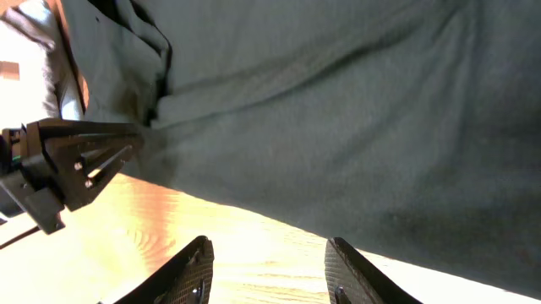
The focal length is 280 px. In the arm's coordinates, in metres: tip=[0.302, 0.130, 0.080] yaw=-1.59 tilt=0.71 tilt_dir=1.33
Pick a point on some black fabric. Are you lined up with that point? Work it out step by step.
Black fabric: pixel (335, 114)
Going straight down, the gripper lands at: (368, 177)
Gap right in the image ≈ -0.024 m
Gap up in the image ≈ 0.035 m
Image right, in the arm's axes = (cos(yaw), sin(yaw)) = (cos(-1.59), sin(-1.59)) = (-0.019, -1.000)
Image up, in the arm's axes = (-sin(yaw), cos(yaw)) = (1.000, -0.019)
Move = gap right × image right + gap up × image up = -0.024 × (-0.019, -1.000) + 0.035 × (1.000, -0.019) = (0.035, 0.023) m
Target = tip + move = (0.302, 0.130) + (0.035, 0.023) = (0.337, 0.153) m
Distance to move = √(0.035² + 0.023²) = 0.042 m
Lined up (within 0.02 m)? 0.042 ≥ 0.02, so no
